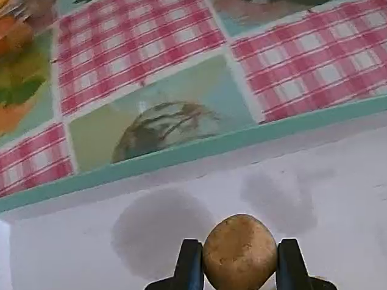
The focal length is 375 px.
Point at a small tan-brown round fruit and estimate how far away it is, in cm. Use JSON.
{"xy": [239, 264], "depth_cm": 10.7}
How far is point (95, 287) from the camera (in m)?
0.19
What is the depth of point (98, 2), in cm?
29.5
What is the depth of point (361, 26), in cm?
22.9
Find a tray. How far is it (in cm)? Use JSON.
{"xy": [213, 142], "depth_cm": 19.6}
